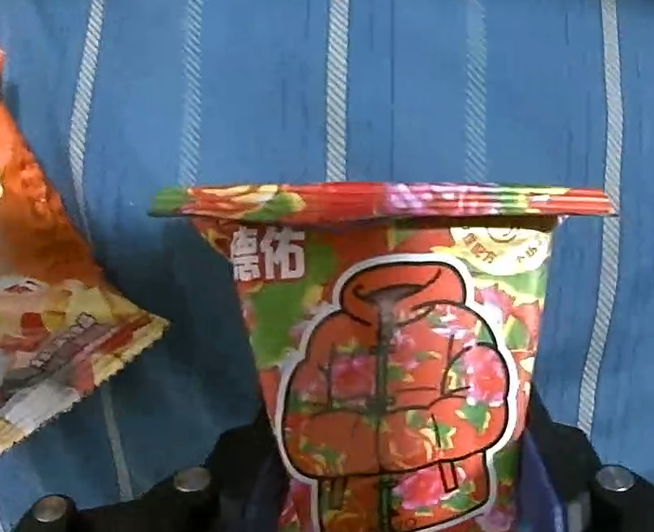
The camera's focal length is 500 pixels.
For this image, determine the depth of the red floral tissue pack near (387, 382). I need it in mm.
Approximately 83mm
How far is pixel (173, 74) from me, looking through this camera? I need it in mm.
Approximately 118mm
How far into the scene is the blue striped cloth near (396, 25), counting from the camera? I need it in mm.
Approximately 111mm
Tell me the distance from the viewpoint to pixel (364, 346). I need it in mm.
Approximately 83mm
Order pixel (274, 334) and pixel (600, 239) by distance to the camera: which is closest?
Pixel (274, 334)
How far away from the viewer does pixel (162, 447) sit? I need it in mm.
Approximately 135mm
